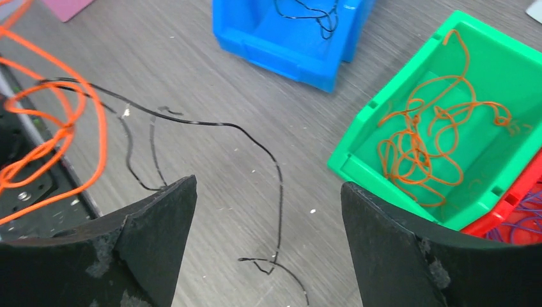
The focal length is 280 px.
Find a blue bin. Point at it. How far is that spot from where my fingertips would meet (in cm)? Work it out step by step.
Where the fingertips would meet: pixel (266, 185), depth ≈ 14.9 cm
Blue bin: pixel (256, 41), depth ≈ 30.5 cm
Ahead = object depth − fingertip depth = 30.5 − 14.9 = 15.6 cm
Right of the fingertips ≈ -1.5 cm
Down from the fingertips ≈ -14.1 cm
Total distance = √(ahead² + right² + down²) = √(15.6² + (-1.5)² + (-14.1)²) = 21.1 cm
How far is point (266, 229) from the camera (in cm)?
29.8
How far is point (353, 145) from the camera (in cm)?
26.6
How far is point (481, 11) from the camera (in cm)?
33.5
